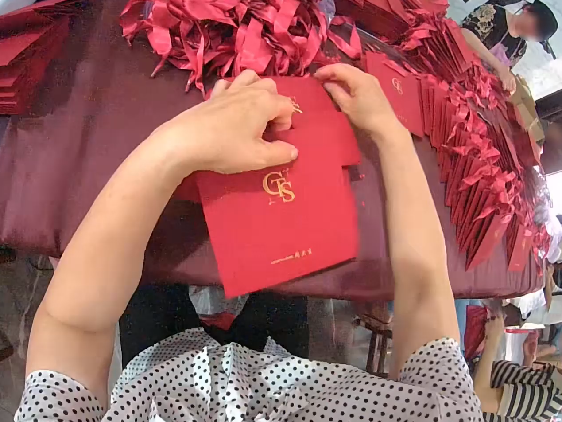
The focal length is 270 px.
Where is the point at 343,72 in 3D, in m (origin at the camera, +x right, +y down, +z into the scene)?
(0.081, -0.180, 0.312)

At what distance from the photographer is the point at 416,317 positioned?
0.25 meters

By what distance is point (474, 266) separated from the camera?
48.7 cm

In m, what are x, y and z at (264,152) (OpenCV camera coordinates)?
(-0.013, -0.044, 0.202)

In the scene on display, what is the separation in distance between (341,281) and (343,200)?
107 millimetres

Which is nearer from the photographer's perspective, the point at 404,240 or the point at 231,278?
the point at 231,278

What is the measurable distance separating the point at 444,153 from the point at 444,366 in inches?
16.05

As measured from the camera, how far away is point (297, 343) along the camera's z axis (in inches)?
43.13

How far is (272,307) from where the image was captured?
104.6 cm

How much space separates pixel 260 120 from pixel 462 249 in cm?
48.0

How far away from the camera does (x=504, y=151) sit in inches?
19.89

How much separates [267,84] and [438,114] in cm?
42.5

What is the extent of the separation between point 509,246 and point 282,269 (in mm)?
752

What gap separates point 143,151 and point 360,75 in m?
0.28

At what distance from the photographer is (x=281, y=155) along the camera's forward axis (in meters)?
0.22

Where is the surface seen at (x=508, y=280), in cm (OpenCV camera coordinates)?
(65.6, 18.9, 55.6)

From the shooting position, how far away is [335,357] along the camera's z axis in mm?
1170

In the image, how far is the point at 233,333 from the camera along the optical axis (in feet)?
3.30

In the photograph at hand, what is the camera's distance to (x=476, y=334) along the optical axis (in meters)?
0.70
